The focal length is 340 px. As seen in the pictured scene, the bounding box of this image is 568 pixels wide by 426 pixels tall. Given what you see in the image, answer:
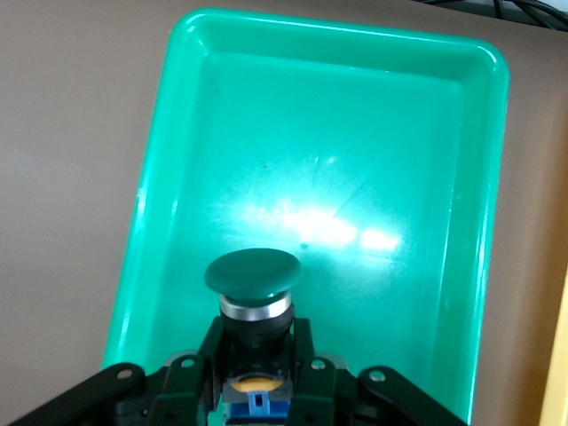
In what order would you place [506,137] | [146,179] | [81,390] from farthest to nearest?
[506,137], [146,179], [81,390]

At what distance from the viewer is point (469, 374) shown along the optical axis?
0.224 metres

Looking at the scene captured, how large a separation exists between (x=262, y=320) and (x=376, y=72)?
8.80 inches

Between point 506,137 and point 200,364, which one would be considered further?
point 506,137

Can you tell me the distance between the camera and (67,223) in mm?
272

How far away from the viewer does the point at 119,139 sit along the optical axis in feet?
0.908

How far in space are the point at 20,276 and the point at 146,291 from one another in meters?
0.109

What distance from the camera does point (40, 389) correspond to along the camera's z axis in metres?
0.261

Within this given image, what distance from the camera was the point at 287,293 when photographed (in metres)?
0.141

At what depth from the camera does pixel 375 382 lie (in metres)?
0.106

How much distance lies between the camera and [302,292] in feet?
0.845

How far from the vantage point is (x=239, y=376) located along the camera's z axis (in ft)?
0.431

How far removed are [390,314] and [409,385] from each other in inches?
6.08

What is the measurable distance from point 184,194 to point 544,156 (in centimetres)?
27.9

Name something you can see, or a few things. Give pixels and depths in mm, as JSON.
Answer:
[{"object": "tray", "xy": [399, 160], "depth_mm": 264}, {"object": "button", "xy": [253, 286], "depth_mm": 132}]

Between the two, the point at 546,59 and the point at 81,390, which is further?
the point at 546,59

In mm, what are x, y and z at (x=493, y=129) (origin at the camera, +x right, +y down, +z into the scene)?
(145, -60, 240)

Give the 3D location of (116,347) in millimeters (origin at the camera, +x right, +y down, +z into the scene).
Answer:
(-118, 93, 238)
